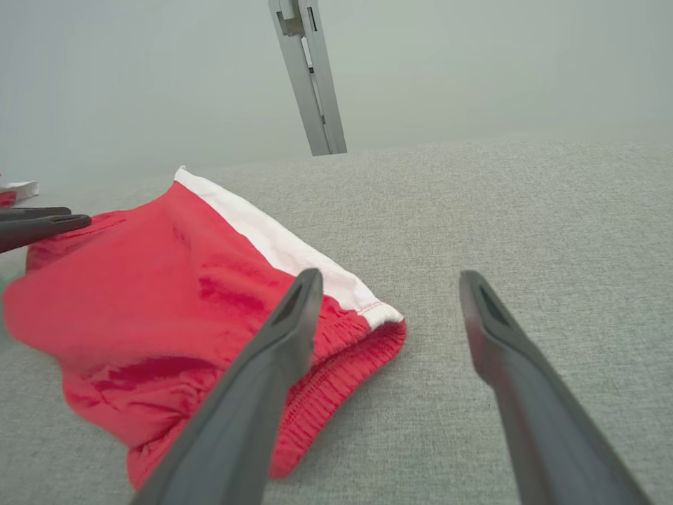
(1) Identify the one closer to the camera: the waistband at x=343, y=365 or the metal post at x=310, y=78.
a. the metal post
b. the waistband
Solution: b.
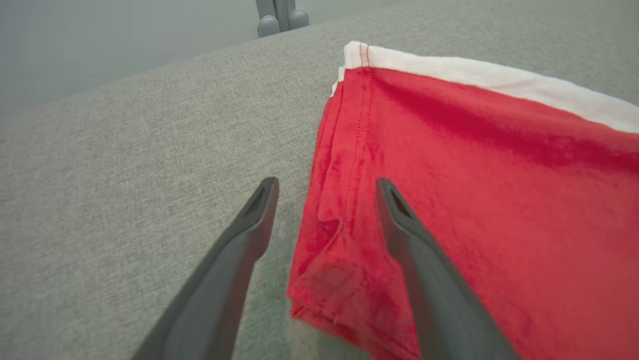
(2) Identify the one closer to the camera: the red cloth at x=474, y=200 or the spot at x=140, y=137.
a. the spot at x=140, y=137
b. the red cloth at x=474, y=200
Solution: b.
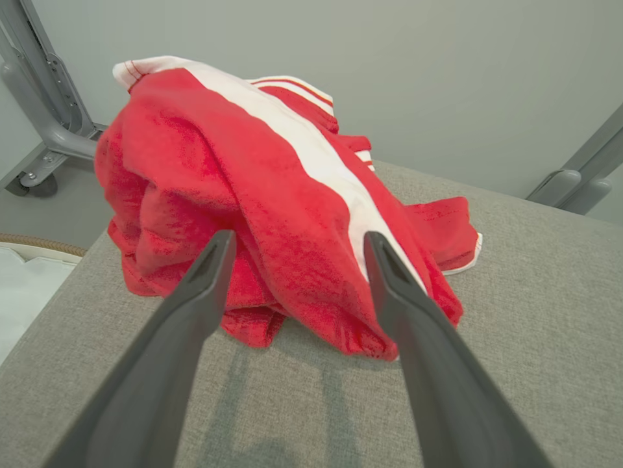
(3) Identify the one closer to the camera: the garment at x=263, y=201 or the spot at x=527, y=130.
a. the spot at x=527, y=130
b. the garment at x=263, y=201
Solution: b.
